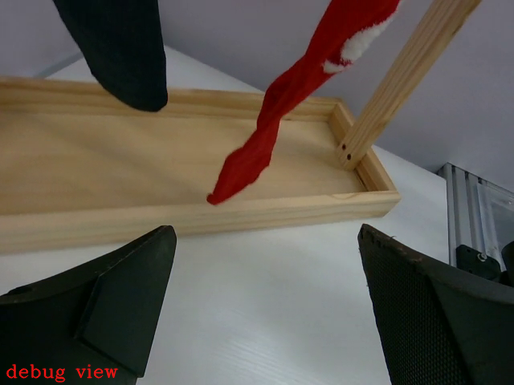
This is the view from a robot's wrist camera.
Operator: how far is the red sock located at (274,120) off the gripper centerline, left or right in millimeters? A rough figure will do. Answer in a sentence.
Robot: The lateral shift required before the jaws line up with the red sock located at (274,120) is 6 mm to the right.
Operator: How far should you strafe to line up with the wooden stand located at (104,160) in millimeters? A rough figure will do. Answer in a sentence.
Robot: Centering the tool tip on the wooden stand located at (104,160) calls for a sideways translation of 216 mm to the left.
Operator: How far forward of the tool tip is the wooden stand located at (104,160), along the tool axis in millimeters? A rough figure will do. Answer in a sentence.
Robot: The wooden stand located at (104,160) lies ahead of the gripper tips, along the gripper axis, by 223 mm.
